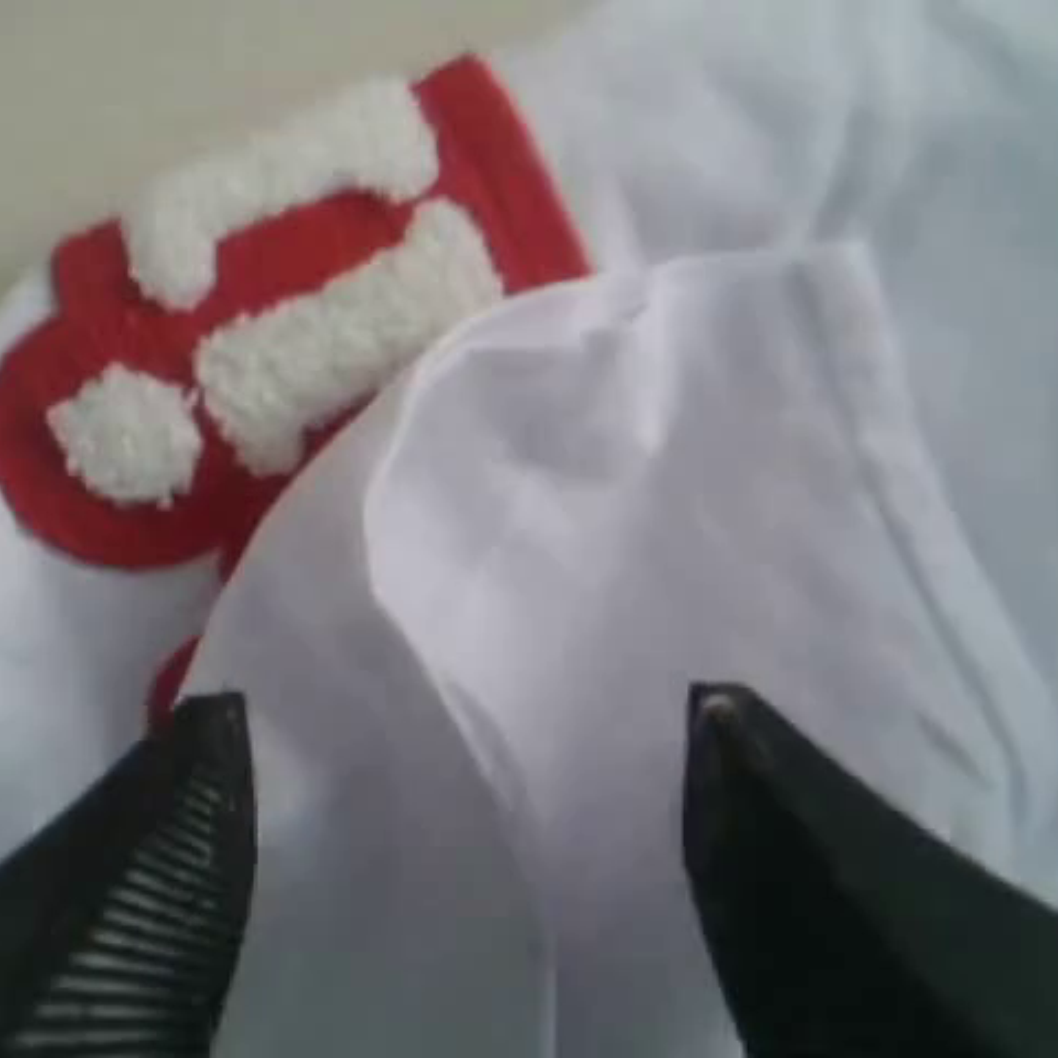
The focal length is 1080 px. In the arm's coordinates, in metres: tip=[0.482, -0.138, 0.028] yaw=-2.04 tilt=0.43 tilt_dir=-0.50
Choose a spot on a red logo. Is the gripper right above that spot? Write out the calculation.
Red logo: pixel (82, 519)
Spot straight below the gripper: (460, 719)
Error right in the image ≈ -0.057 m
Error up in the image ≈ 0.029 m
Image right, in the arm's axes = (cos(yaw), sin(yaw)) = (cos(-2.04), sin(-2.04)) = (-0.452, -0.892)
Image up, in the arm's axes = (-sin(yaw), cos(yaw)) = (0.892, -0.452)
Move = error right * image right + error up * image up = -0.057 * (-0.452, -0.892) + 0.029 * (0.892, -0.452) = (0.052, 0.038) m
New position = tip + move = (0.482, -0.138) + (0.052, 0.038) = (0.534, -0.100) m
Distance to move = sqrt(0.052^2 + 0.038^2) = 0.064 m
Lined up (within 0.02 m)? 0.064 >= 0.02, so no
